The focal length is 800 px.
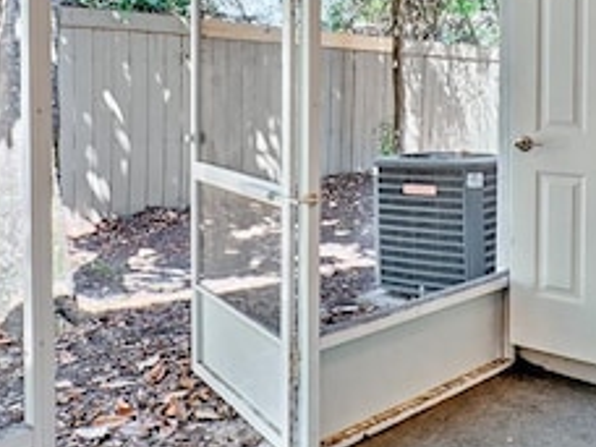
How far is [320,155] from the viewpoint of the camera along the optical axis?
105 inches

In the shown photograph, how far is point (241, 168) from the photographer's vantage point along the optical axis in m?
3.01

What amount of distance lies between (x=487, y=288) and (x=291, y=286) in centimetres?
112

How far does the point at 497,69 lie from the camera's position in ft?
11.5

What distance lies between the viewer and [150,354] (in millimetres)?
3516

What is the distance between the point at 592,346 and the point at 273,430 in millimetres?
1368

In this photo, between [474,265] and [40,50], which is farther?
[474,265]

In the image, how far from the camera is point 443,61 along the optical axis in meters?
3.79

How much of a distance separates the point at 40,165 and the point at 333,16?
1574 millimetres

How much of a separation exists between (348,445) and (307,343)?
1.35 feet

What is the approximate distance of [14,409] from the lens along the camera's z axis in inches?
85.9

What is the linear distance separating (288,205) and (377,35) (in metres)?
1.24

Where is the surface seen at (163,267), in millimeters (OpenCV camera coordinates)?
(-674, 202, 4037)

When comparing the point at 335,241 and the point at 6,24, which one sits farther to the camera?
the point at 335,241

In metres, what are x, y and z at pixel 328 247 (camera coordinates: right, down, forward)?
(0.12, 0.08, 3.28)

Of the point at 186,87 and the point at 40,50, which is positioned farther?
the point at 186,87

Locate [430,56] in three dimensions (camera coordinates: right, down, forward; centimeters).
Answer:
(64, -82, 380)

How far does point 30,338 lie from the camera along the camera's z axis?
2058 mm

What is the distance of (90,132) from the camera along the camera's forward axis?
4003mm

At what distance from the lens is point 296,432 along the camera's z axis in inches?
110

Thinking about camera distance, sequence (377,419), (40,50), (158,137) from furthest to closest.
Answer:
(158,137), (377,419), (40,50)

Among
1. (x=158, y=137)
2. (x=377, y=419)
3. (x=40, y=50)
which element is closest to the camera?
(x=40, y=50)

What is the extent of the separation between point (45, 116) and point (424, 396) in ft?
6.37
